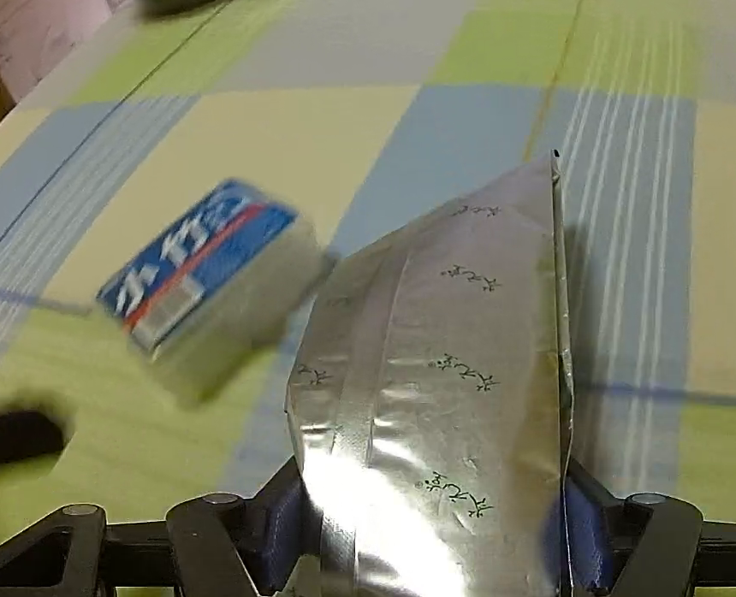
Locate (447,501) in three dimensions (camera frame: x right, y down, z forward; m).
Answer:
(0.013, 0.035, 0.105)

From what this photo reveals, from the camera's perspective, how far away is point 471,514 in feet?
0.337

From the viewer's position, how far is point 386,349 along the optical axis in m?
0.128

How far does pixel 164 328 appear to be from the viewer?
0.219 meters

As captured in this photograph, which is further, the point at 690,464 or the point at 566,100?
the point at 566,100

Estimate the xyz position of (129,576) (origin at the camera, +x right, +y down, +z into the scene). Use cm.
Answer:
(-3.7, 4.1, 8.6)

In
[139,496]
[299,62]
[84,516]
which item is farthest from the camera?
[299,62]

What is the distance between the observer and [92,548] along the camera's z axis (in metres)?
0.075

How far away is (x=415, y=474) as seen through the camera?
109 mm

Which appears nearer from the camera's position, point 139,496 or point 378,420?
point 378,420

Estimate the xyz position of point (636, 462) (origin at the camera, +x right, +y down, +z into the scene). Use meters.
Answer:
(0.080, 0.050, 0.178)

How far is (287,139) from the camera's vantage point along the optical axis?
330mm

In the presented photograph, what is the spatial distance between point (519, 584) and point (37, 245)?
0.324 metres

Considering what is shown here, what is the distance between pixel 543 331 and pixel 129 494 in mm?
164

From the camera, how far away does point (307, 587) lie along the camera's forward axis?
106mm

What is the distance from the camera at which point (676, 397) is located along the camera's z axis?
0.616 ft

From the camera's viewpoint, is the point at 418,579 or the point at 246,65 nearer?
the point at 418,579

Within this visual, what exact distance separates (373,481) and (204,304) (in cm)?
12.8

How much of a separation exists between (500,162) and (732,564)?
0.228 m

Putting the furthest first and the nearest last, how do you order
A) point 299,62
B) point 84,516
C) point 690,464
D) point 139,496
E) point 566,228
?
point 299,62, point 566,228, point 139,496, point 690,464, point 84,516

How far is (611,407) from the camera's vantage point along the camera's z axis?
0.629 feet

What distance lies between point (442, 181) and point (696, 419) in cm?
15.0

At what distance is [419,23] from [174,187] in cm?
18.9
